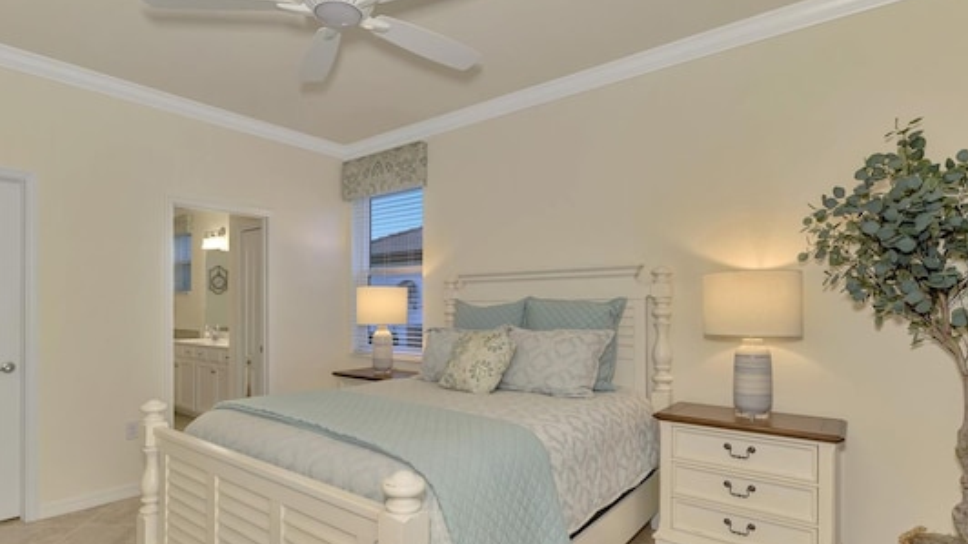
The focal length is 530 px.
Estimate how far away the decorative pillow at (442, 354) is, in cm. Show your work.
Edges: (449, 327), (422, 378)
True size ≈ 36.2 cm
Size in pixels = √((449 - 422)² + (378 - 327)²) = 58 px
Depth = focal length × true size / size in pixels = 530 × 36.2 / 58 = 330.8 cm
